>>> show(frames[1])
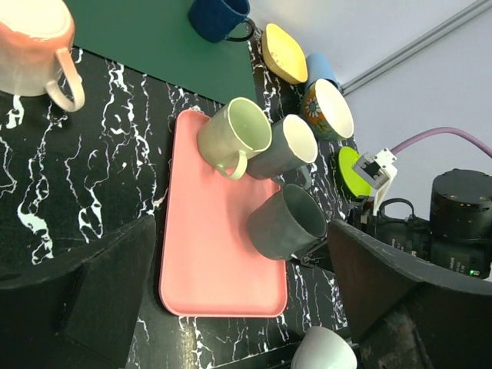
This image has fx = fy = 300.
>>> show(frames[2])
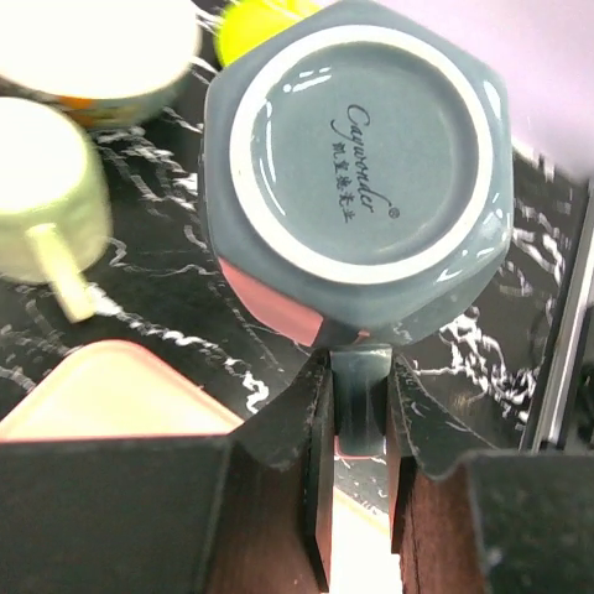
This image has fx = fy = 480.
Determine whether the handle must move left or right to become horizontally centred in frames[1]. right
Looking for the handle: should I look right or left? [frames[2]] left
